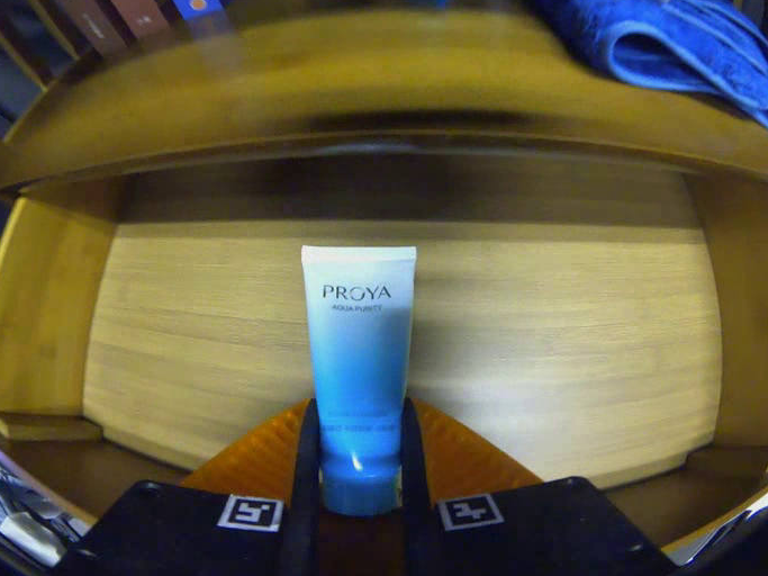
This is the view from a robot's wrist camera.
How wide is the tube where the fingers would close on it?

3.3 cm

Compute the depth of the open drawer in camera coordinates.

19.5 cm

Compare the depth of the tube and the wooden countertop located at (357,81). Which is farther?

The wooden countertop

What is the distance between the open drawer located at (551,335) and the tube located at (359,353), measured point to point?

13.9 cm

